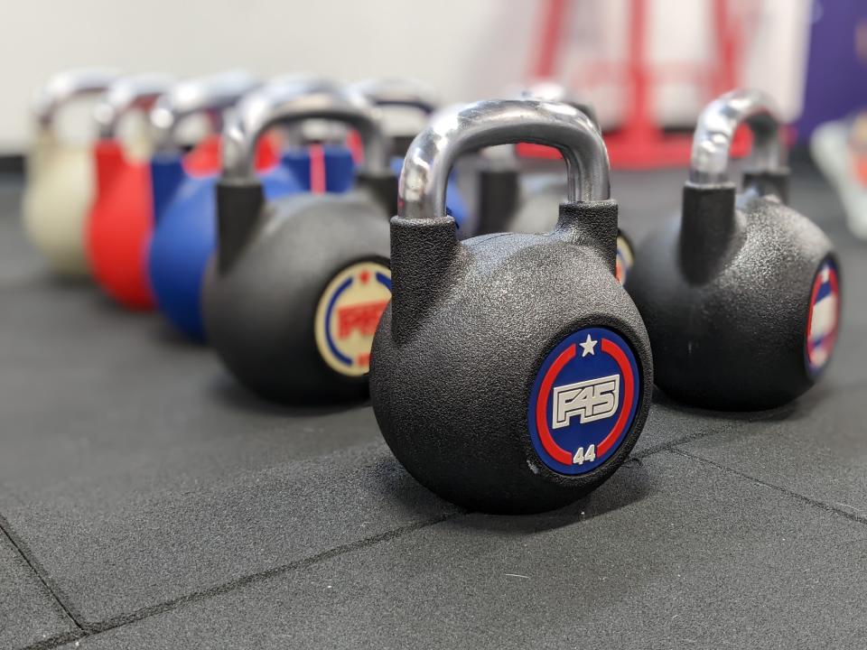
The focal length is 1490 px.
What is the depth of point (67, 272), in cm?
186.9
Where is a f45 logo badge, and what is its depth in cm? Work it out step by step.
Location: (583, 401)
Edge pixels: (558, 471), (607, 329)
Apparent span = √((607 − 558)² + (471 − 329)²) = 150 px
Physical span ≈ 10.2 cm
Distance from the camera = focal length × physical span / apparent span = 1490 × 10.2 / 150 = 101.3 cm
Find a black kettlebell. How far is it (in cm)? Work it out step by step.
Location: (508, 327)
Edge pixels: (500, 103), (515, 511)
Apparent span = √((515 − 500)² + (511 − 103)²) = 408 px
Physical span ≈ 27.7 cm
Distance from the camera = focal length × physical span / apparent span = 1490 × 27.7 / 408 = 101.2 cm
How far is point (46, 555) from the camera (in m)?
1.016
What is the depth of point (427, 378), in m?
1.004
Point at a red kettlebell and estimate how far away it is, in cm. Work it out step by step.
Location: (123, 197)
Edge pixels: (121, 303), (126, 78)
Apparent span = √((126 − 121)² + (303 − 78)²) = 225 px
Physical span ≈ 25.5 cm
Distance from the camera = focal length × physical span / apparent span = 1490 × 25.5 / 225 = 168.9 cm
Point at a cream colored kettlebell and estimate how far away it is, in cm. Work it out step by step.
Location: (61, 174)
Edge pixels: (54, 270), (69, 71)
Apparent span = √((69 − 54)² + (270 − 71)²) = 200 px
Physical span ≈ 24.6 cm
Distance from the camera = focal length × physical span / apparent span = 1490 × 24.6 / 200 = 183.3 cm
